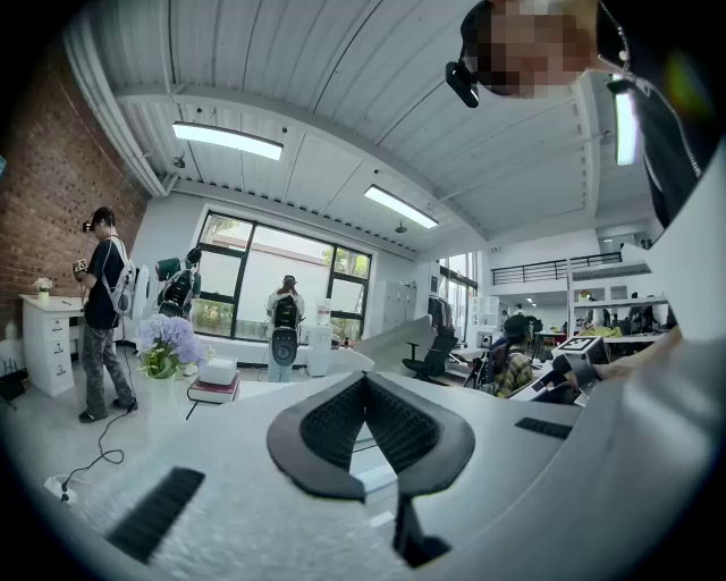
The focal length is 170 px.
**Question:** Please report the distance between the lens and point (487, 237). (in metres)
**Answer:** Estimated at 2.835 m.

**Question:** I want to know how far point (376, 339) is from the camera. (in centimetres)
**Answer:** I'd say 307.3 cm.

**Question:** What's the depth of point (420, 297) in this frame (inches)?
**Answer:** It's 165.5 in away.

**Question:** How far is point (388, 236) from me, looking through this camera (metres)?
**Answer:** Estimated at 3.790 m.

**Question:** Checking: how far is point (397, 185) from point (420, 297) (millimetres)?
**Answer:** I get 2809 mm.

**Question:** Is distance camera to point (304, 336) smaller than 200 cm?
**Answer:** nope

